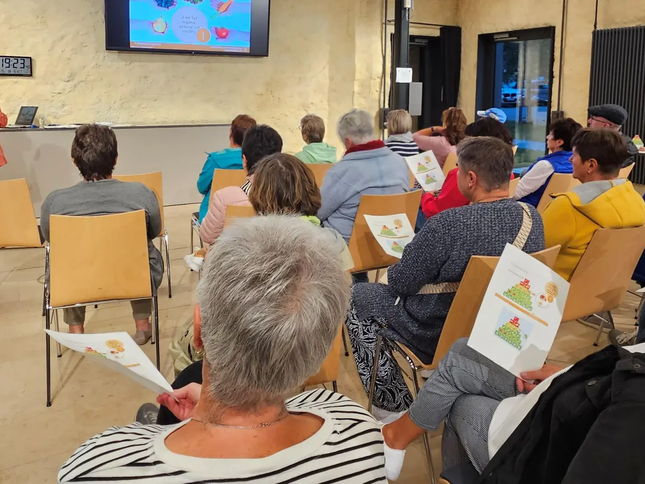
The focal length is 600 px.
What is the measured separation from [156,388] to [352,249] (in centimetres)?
192

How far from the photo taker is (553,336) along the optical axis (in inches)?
65.5

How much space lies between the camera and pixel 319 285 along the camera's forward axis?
982 mm

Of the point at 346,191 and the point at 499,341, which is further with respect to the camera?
the point at 346,191

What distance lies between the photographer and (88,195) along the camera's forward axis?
9.55 feet

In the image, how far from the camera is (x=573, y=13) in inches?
298

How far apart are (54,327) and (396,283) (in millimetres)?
2247

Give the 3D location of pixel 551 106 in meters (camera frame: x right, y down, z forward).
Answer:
(3.14, -1.86, 8.11)

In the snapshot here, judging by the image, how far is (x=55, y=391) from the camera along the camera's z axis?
2838 mm

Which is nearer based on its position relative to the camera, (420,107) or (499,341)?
(499,341)

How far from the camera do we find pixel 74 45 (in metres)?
7.06

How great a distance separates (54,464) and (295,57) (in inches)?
277

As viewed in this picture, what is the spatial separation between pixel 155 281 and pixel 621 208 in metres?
2.21

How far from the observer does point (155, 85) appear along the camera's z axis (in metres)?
7.58

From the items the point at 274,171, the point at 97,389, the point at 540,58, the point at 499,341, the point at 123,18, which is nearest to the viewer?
the point at 499,341

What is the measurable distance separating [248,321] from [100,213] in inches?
86.4

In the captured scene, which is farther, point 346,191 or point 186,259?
point 346,191

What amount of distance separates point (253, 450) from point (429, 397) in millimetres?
940

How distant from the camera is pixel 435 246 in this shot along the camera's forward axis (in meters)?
2.00

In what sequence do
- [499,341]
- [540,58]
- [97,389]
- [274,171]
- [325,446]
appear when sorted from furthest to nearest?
1. [540,58]
2. [97,389]
3. [274,171]
4. [499,341]
5. [325,446]

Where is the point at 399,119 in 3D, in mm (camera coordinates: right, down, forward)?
(633, -1008, 4945)

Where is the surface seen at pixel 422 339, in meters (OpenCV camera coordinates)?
(0.36, 0.35, 2.16)

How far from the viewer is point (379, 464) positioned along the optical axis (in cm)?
101
